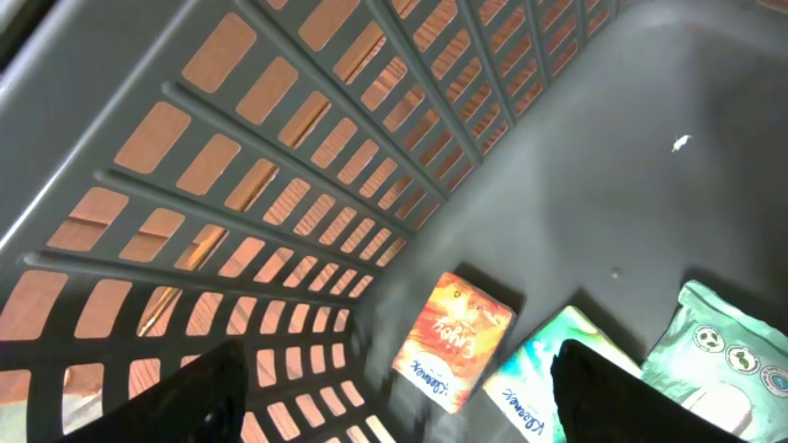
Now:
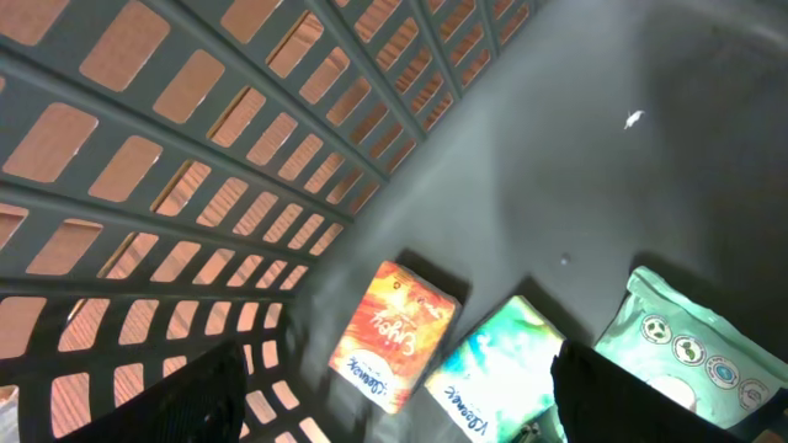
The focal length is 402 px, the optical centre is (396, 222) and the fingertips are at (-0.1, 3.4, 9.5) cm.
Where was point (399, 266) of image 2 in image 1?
[458, 277]
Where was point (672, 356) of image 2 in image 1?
[726, 364]
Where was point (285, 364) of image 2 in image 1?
[350, 365]
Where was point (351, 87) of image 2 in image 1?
[423, 118]
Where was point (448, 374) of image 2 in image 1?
[506, 377]
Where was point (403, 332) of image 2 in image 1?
[463, 337]
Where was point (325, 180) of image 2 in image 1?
[395, 198]
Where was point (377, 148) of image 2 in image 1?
[440, 170]
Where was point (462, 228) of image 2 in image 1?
[516, 243]
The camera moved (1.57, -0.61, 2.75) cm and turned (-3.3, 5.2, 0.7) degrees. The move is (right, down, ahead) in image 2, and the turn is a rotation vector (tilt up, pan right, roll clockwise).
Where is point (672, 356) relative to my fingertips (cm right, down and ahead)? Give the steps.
Match in image 1: (726, 364)
Lens distortion: small
With the camera's turn undone = (726, 364) rotated by (3.3, -5.2, -0.7) degrees = (665, 327)
Disparity in y = 327 - 356 = -29 px
Pixels from centre = 327 - 222 = 105 px
Depth = (focal length * move down - pixels from centre * move ahead) / disparity = (402 * (-0.61) - 105 * 2.75) / (-29) = (-245.22 - 288.75) / (-29) = -533.97 / (-29) = 18.4 cm
Right of the camera ≈ 12.8 cm
Down from the camera ≈ 6.2 cm
From the fingertips = (right, down, depth) - fingertips = (12.8, 6.2, 18.4) - (-0.1, 3.4, 9.5) = (12.9, 2.8, 8.9) cm
Between the fingers? no
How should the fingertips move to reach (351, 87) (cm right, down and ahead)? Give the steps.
Match in image 1: (423, 118)
Lens distortion: small
With the camera's turn undone = (423, 118) rotated by (3.3, -5.2, -0.7) degrees = (385, 93)
Disparity in x = 385 - 351 = 34 px
Pixels from centre = 385 - 396 = -11 px
Depth = (focal length * move right - pixels from centre * move ahead) / disparity = (402 * 1.57 - (-11) * 2.75) / 34 = (631.14 - (-30.25)) / 34 = 661.39 / 34 = 19.5 cm
Right of the camera = (x - centre x) * depth / focal length = (351 - 396) * 19.5 / 402 = -2.2 cm
Down from the camera = (y - centre y) * depth / focal length = (87 - 222) * 19.5 / 402 = -6.5 cm
From the fingertips = (right, down, depth) - fingertips = (-2.2, -6.5, 19.5) - (-0.1, 3.4, 9.5) = (-2.1, -9.9, 10.0) cm
Between the fingers? no
